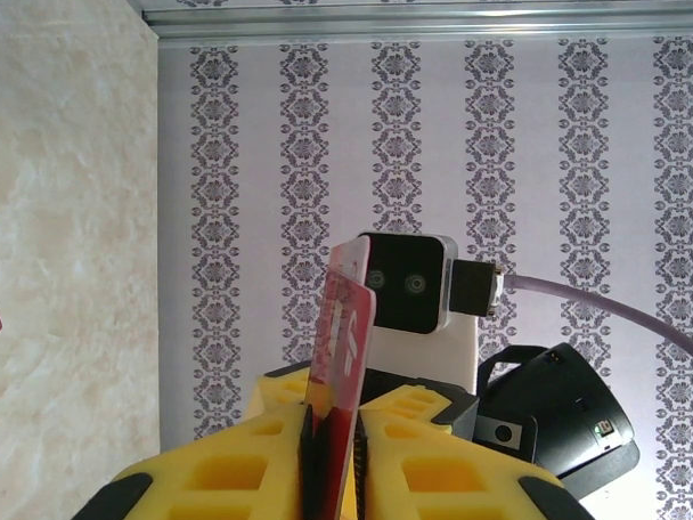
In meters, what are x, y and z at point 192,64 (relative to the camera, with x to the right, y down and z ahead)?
(-0.230, -0.291, 0.660)

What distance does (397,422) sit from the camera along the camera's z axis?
3.24 inches

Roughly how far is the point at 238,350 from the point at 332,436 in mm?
602

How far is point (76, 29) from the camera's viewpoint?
1.410 ft

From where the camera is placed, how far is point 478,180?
65.9 cm

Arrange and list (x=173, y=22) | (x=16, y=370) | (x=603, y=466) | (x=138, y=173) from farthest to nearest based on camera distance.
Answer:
(x=173, y=22) → (x=138, y=173) → (x=16, y=370) → (x=603, y=466)

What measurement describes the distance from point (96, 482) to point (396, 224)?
1.588ft

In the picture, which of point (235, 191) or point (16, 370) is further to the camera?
point (235, 191)

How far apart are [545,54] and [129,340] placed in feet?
2.270

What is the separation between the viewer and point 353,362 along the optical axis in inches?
3.05

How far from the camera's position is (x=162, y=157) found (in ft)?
2.122

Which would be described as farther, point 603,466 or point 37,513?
point 37,513

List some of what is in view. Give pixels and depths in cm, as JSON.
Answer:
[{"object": "card", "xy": [348, 319], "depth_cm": 8.6}]

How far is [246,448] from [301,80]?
662mm

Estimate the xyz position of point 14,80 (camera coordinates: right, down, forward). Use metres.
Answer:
(-0.263, -0.142, 0.345)

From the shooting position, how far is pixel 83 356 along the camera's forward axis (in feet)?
1.422

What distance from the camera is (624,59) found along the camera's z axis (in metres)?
0.659

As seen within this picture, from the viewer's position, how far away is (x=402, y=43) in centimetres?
66.2
